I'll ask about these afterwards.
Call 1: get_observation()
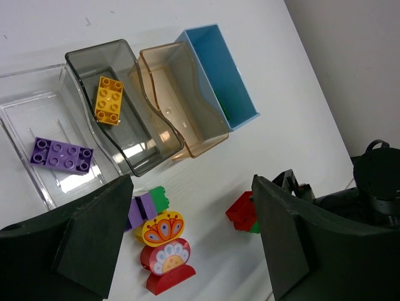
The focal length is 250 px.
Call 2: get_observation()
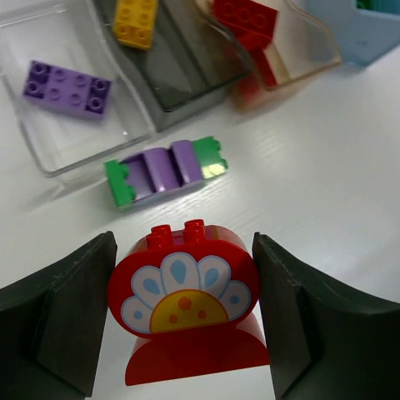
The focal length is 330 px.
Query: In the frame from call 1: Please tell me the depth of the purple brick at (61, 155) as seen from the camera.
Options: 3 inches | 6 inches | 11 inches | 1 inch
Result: 11 inches
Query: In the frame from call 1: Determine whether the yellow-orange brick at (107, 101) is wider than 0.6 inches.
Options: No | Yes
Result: Yes
